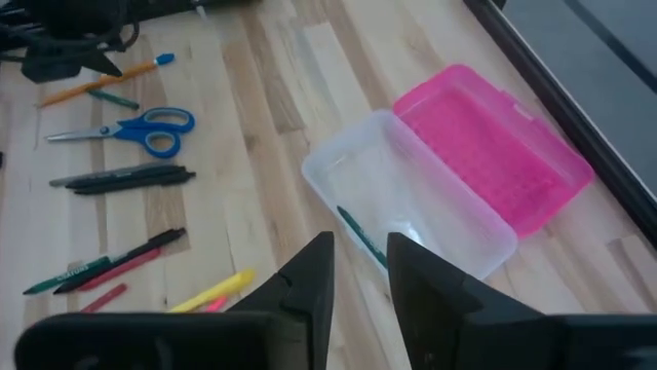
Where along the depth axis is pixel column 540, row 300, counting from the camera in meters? From where the picture was taken, pixel column 540, row 300 is about 0.344m away.
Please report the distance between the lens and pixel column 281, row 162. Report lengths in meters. Along the camera's viewing axis, pixel column 281, row 162 is 0.419m out.
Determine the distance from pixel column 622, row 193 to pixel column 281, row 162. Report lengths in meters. Between pixel column 622, row 193 and pixel column 281, row 162, the distance is 0.406m.
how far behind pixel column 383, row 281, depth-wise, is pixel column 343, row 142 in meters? Depth-wise, pixel column 343, row 142 exceeds pixel column 383, row 281 by 0.074m.
